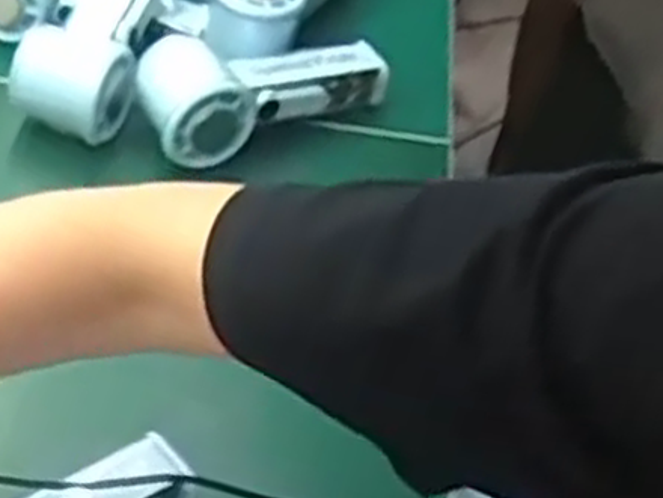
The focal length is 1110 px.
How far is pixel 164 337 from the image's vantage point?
0.395 meters

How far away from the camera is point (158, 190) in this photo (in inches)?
15.84

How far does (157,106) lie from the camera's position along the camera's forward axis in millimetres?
672

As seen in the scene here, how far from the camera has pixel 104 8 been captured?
2.373 feet

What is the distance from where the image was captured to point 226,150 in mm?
665

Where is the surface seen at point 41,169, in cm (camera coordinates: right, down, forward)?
(-17.8, -5.0, 66.8)

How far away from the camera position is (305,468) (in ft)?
1.708

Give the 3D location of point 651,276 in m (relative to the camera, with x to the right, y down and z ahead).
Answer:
(0.079, 0.008, 0.301)

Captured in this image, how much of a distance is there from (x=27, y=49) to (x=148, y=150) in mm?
93

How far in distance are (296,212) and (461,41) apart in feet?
3.117

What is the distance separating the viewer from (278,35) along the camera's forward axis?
70.6 cm

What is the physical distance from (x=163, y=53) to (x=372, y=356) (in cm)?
36.4

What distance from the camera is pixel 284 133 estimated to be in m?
0.693

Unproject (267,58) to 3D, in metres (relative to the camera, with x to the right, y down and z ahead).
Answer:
(-0.041, -0.113, 0.685)

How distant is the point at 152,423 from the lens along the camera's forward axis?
0.526 m

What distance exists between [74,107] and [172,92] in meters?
0.059
